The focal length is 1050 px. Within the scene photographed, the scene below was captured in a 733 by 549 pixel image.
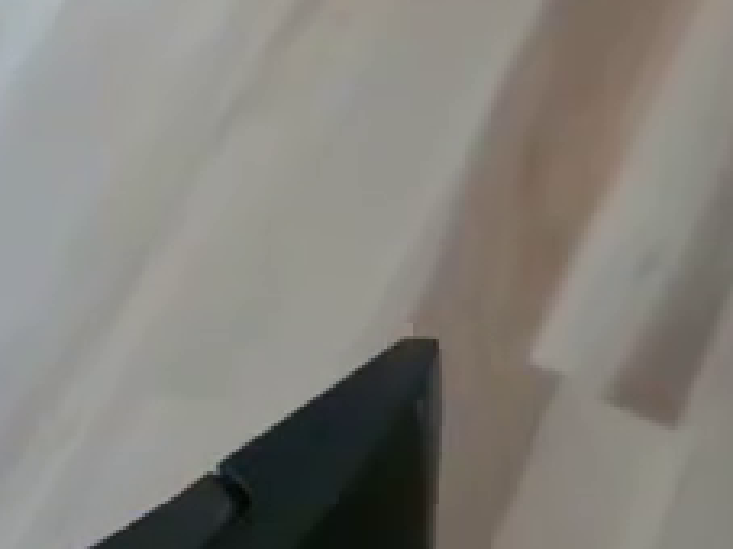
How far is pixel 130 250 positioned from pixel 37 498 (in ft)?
0.231

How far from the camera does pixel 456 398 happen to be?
28.3cm

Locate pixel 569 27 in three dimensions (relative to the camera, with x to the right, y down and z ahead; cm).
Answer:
(6.2, -7.6, 31.2)

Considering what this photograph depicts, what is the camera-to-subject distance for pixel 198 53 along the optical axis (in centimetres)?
32.9

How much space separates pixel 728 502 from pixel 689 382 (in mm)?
32

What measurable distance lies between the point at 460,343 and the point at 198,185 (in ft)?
0.297

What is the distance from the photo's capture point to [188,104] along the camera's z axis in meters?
0.324

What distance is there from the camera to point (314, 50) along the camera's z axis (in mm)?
323

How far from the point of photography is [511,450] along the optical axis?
0.276 metres

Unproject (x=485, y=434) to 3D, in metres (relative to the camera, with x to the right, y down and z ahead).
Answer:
(0.032, 0.042, 0.278)

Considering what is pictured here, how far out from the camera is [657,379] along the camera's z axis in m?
0.275

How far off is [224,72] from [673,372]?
0.161 m

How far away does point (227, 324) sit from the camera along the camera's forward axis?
0.986 feet

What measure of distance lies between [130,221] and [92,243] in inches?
0.48

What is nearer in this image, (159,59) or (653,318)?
(653,318)

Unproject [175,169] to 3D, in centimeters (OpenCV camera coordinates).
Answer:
(-5.4, -3.1, 31.8)

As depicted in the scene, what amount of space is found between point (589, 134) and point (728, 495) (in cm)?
10.9

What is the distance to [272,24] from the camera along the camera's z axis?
32.9 cm

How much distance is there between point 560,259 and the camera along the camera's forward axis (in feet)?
0.951
